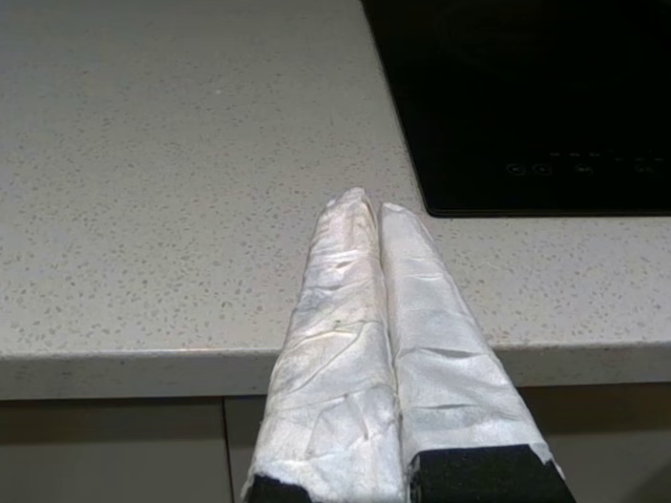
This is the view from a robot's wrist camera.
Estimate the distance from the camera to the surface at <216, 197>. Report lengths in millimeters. 396 mm.
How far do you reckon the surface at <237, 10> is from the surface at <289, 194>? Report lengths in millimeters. 295 mm.
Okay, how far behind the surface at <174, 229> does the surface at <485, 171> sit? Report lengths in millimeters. 60 mm.
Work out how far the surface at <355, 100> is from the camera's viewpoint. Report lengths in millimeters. 498 mm.
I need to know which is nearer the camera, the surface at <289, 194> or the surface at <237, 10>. The surface at <289, 194>.
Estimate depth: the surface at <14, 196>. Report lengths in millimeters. 381 mm.
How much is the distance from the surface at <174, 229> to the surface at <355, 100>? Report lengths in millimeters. 202 mm.
